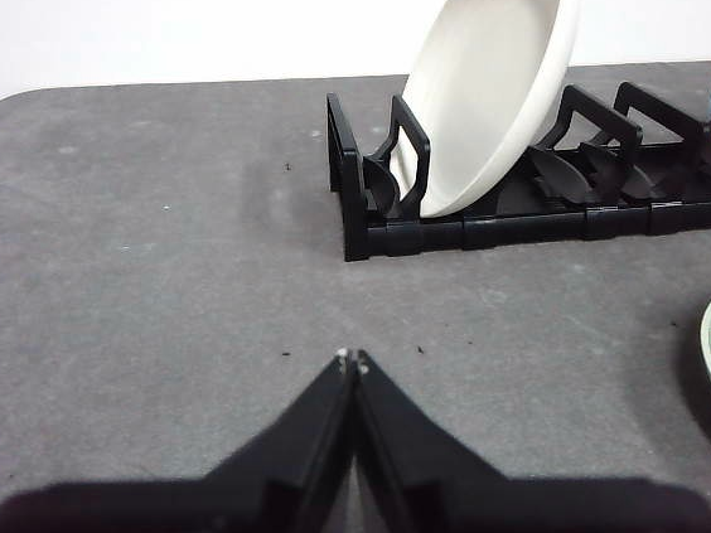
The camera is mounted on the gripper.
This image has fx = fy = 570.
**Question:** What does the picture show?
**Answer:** A robot gripper faces a black dish rack holding a pale plate on a grey surface.

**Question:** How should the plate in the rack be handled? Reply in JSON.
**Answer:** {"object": "plate in the rack", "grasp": "pinch the exposed rim", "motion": "lift it up clear of the slots before moving sideways", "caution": "grip gently and avoid knocking the rack"}

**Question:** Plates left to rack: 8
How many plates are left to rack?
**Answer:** 8 plates

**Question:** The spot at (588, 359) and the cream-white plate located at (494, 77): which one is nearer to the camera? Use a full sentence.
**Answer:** Of the spot at (588, 359) and the cream-white plate located at (494, 77), the one in front from the camera's view is the spot at (588, 359).

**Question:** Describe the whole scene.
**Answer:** A black rack stands on a worn grey surface, with a cream-white plate leaning in it. The edge of another pale round item shows at the right side. Dark gripper fingers reach in from the bottom, and the background is bright white.

